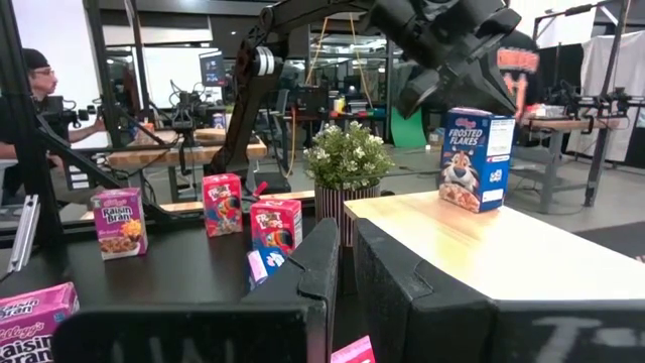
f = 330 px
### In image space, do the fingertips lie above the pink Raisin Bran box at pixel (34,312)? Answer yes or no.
Yes.

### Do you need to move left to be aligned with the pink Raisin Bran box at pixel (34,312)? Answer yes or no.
Yes.

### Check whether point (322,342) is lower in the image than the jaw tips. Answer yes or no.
Yes.

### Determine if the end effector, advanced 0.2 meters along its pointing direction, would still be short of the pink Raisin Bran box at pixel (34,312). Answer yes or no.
No.

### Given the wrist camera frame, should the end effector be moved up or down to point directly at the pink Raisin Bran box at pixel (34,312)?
down

